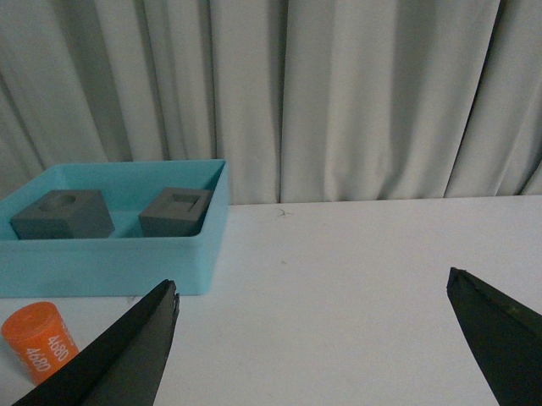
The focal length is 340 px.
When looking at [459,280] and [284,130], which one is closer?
[459,280]

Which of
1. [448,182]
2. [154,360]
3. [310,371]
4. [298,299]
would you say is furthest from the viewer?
[448,182]

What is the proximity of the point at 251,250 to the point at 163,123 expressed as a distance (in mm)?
270

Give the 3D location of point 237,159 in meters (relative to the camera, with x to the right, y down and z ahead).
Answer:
(-0.061, -0.086, 0.612)

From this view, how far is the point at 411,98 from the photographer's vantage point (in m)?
0.56

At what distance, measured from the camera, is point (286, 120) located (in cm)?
57.1

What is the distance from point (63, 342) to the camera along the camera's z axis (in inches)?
13.47

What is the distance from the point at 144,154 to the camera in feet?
1.97

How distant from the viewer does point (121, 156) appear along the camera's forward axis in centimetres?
62.3

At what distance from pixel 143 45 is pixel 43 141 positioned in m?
0.26

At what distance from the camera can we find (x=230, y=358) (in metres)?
0.38

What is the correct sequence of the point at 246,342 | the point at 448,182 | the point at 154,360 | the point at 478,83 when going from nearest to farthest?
the point at 154,360 → the point at 246,342 → the point at 478,83 → the point at 448,182

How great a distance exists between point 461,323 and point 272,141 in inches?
20.93

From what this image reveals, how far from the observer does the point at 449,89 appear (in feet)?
1.77

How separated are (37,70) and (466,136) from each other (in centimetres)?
72.1

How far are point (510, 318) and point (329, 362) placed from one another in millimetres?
328

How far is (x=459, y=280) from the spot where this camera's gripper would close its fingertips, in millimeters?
46

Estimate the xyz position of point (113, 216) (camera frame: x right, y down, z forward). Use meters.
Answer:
(-0.299, 0.019, 0.635)

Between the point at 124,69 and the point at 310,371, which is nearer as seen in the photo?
the point at 310,371

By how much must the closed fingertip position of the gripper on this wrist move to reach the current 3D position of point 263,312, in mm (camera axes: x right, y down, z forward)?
(-18, 113, 333)

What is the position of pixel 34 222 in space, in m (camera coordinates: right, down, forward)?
(-0.344, 0.022, 0.484)

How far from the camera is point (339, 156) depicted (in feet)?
2.03

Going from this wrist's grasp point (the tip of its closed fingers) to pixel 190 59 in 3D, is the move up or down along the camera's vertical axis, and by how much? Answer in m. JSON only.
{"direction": "up", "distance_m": 0.247}

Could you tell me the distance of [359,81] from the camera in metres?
0.55

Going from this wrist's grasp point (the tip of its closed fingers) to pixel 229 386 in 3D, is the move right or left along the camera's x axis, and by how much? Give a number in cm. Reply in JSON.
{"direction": "left", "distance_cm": 5.1}

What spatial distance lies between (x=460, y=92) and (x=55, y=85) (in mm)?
651

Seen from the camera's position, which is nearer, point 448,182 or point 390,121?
point 390,121
